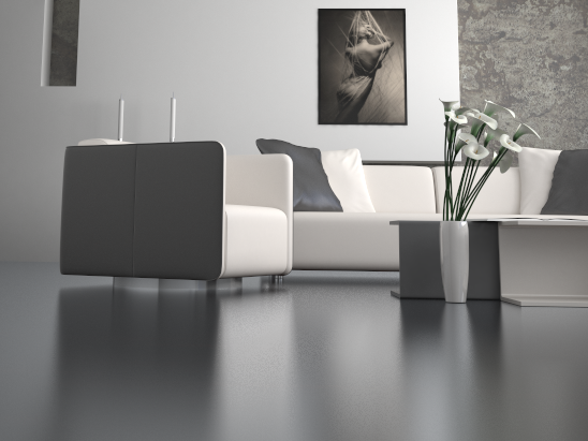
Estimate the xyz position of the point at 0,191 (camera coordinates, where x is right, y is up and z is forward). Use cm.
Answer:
(-248, 24, 794)

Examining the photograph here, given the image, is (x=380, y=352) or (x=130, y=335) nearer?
(x=380, y=352)

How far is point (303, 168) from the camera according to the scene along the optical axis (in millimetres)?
5764

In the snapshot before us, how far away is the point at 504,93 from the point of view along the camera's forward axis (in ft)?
27.0

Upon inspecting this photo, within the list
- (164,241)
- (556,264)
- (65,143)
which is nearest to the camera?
(556,264)

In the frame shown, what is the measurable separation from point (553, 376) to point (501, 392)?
0.80ft

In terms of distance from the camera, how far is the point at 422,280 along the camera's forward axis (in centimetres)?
398

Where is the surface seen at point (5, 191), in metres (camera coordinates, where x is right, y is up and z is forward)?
(-2.44, 0.24, 7.94)

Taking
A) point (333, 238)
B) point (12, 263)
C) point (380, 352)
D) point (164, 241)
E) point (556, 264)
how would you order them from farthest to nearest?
1. point (12, 263)
2. point (333, 238)
3. point (164, 241)
4. point (556, 264)
5. point (380, 352)

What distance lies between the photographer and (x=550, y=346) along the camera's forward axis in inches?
92.2

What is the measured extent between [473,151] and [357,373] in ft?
6.45

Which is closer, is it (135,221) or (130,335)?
(130,335)

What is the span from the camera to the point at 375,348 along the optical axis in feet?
7.27

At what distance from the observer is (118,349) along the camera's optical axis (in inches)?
82.3

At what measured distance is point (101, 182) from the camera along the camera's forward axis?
4.45m

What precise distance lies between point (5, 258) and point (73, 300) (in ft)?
15.5

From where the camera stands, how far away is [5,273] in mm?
5692

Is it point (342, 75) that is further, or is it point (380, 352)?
point (342, 75)

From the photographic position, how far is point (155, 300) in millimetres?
3580

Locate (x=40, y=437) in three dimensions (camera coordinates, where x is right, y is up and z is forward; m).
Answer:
(-0.31, -0.26, 1.20)

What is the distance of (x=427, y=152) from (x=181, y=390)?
656 centimetres

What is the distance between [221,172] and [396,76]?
13.4 feet

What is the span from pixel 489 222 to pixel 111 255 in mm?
1711
